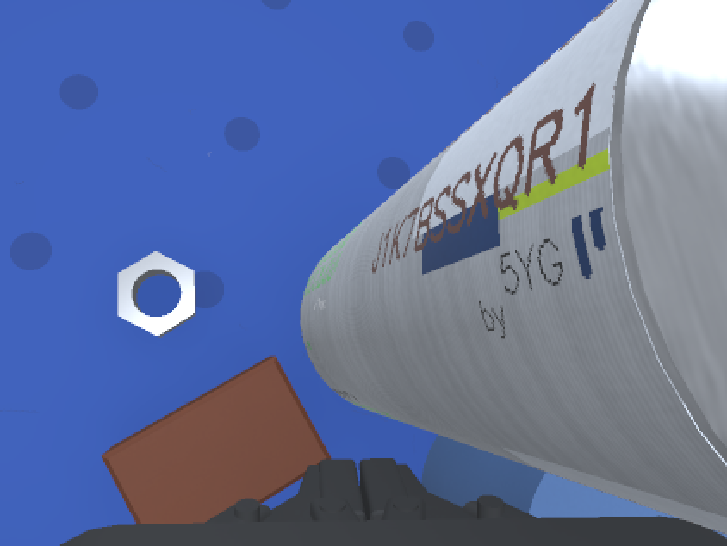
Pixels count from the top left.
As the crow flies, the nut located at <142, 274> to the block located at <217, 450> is 4.9 cm.
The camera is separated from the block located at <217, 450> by 13.3 cm.
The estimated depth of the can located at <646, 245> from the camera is 3.6 cm.
